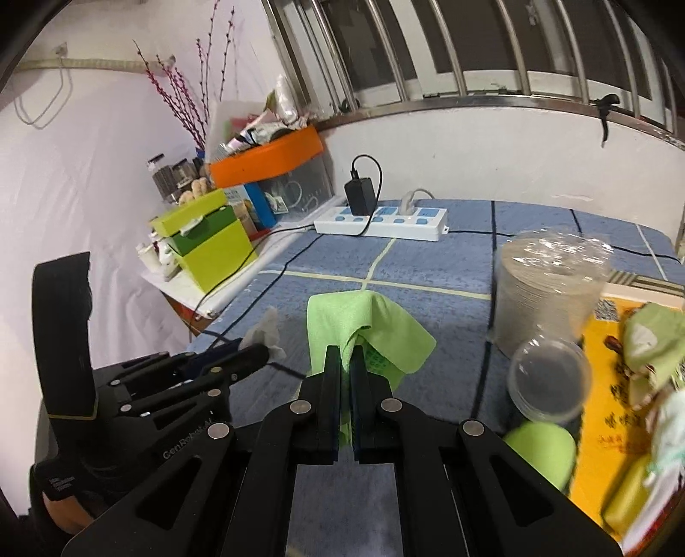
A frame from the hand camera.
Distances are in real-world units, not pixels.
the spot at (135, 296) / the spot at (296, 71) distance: 1019 mm
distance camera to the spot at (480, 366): 215 mm
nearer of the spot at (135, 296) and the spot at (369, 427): the spot at (369, 427)
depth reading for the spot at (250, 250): 535 mm
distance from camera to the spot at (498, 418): 170 mm
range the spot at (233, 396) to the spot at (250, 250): 343 mm
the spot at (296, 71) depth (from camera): 541 mm
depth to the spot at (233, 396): 270 mm
